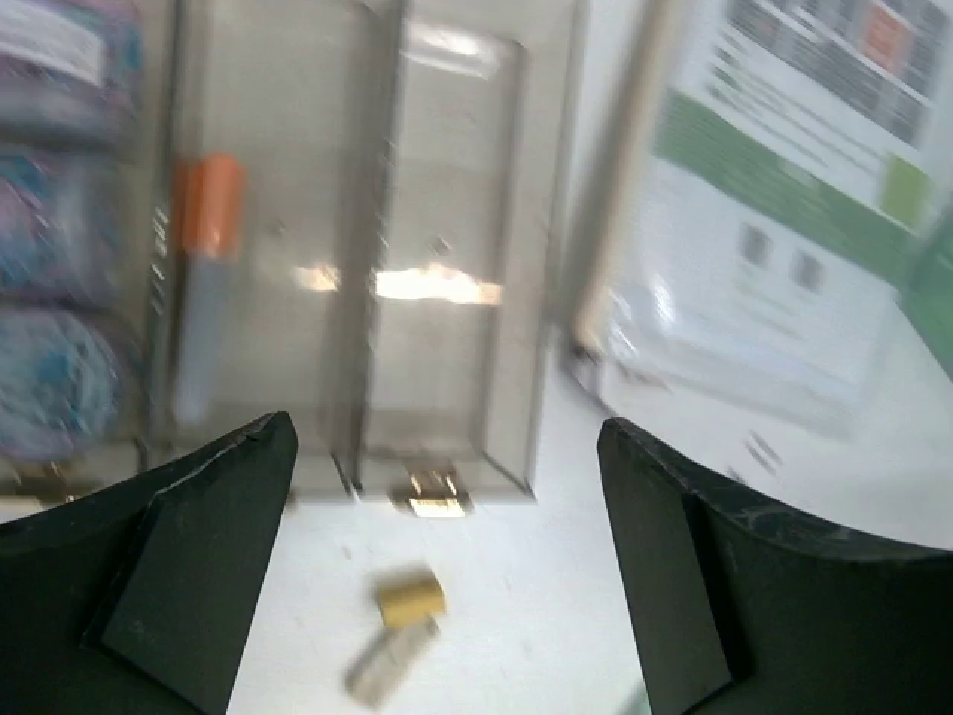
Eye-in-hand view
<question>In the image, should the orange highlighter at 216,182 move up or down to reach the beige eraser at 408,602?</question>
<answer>down</answer>
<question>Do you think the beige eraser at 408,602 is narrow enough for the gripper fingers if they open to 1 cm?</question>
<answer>no</answer>
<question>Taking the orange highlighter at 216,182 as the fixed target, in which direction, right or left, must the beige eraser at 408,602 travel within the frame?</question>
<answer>left</answer>
